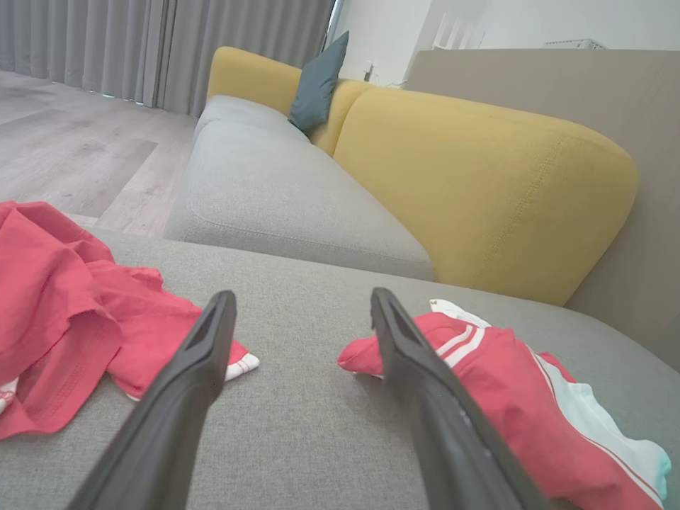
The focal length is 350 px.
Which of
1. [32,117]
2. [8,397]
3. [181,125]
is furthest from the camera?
[181,125]

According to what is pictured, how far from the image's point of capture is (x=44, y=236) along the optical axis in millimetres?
215

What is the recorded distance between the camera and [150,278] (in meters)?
0.288

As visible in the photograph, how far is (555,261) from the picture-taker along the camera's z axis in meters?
0.763

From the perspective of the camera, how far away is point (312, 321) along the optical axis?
13.37 inches

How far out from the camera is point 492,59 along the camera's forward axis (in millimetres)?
1288

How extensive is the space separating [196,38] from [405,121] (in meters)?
2.887

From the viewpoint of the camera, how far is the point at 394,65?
76.40 inches

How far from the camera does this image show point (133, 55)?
2.916m

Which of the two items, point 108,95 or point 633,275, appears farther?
point 108,95

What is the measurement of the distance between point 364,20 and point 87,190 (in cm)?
220.0

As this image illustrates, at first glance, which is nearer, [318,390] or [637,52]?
[318,390]

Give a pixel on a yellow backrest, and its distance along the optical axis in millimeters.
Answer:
(485, 176), 765 millimeters

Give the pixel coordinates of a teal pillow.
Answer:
(318, 81)

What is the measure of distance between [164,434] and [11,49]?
4154 millimetres

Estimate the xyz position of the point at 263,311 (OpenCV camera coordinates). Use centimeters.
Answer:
(-7.4, 5.5, 32.8)

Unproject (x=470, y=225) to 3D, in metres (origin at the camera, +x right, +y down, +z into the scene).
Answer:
(0.275, -0.062, 0.771)

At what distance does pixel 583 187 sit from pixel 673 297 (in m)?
0.279

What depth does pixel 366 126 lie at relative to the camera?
137.2 centimetres
